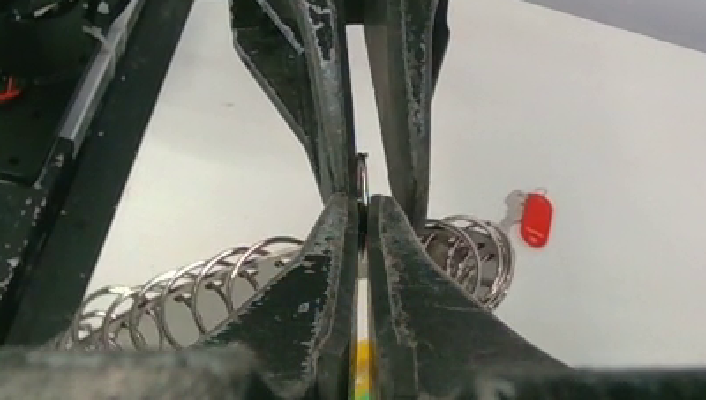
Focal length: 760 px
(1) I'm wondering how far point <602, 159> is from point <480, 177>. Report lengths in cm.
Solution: Point <480, 177> and point <602, 159> are 12.0 cm apart.
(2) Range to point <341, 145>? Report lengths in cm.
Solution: From the lens, point <341, 145> is about 15.5 cm away.
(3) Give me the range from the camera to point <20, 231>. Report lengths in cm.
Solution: From where the picture was taken, point <20, 231> is about 44.4 cm away.
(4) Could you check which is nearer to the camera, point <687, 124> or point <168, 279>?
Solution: Between point <687, 124> and point <168, 279>, the one more in the foreground is point <168, 279>.
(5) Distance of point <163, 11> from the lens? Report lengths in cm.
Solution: Along the camera's viewing axis, point <163, 11> is 59.3 cm out.
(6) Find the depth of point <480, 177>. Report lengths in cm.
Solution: From the lens, point <480, 177> is about 57.2 cm away.
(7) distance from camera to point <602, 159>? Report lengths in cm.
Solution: Point <602, 159> sits 61.9 cm from the camera.
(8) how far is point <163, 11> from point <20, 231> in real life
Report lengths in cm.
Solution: Point <20, 231> and point <163, 11> are 22.7 cm apart.
